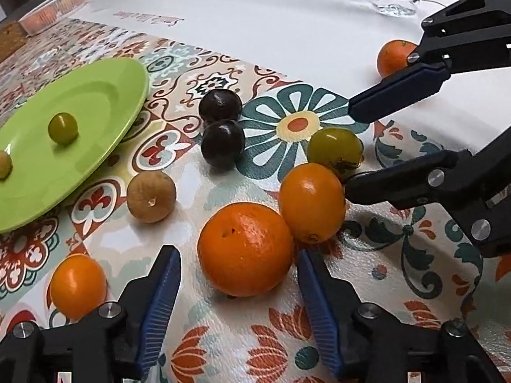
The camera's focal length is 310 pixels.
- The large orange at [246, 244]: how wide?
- 3.9 cm
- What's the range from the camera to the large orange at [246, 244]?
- 11.2 cm
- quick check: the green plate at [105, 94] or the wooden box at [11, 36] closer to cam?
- the green plate
